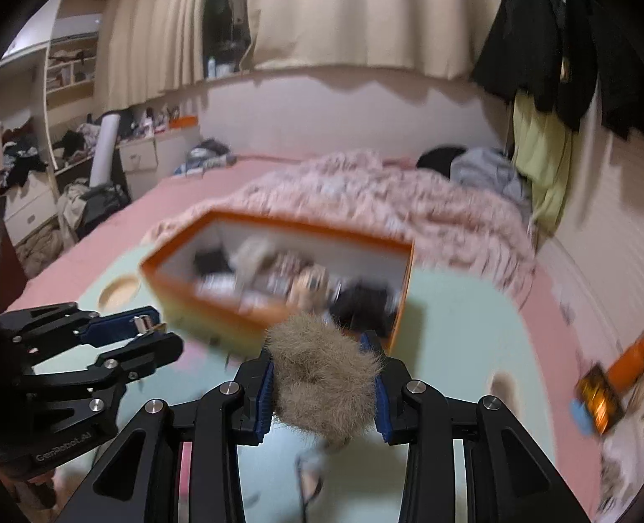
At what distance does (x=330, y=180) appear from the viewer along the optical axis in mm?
688

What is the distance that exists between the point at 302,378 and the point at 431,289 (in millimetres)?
234

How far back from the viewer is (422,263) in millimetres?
520

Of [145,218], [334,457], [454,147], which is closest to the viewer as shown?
[334,457]

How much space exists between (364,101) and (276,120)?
1.713ft

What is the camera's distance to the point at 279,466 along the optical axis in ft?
0.45

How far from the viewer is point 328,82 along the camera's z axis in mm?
1146

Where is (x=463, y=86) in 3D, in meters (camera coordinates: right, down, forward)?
(0.734, -0.922, 0.954)

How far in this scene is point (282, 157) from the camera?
1.45m

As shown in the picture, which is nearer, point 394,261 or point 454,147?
point 394,261

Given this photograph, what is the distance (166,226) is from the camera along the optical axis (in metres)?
0.58

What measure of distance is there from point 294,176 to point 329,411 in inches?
39.98

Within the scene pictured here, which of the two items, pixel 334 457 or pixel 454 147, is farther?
pixel 454 147

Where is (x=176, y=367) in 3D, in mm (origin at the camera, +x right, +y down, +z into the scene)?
(-139, 99, 201)

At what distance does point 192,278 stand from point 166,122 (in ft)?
5.13

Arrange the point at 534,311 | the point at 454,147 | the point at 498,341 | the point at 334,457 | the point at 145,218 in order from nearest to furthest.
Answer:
the point at 334,457 → the point at 498,341 → the point at 534,311 → the point at 145,218 → the point at 454,147

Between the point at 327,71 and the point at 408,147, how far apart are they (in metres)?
0.61

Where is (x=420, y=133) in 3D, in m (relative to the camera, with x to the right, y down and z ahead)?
(0.525, -0.688, 1.179)

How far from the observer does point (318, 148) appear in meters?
1.39

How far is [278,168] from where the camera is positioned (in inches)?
51.25

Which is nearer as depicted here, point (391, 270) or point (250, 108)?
point (391, 270)

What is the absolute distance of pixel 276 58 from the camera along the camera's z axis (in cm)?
110.9

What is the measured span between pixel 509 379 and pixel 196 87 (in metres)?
1.99
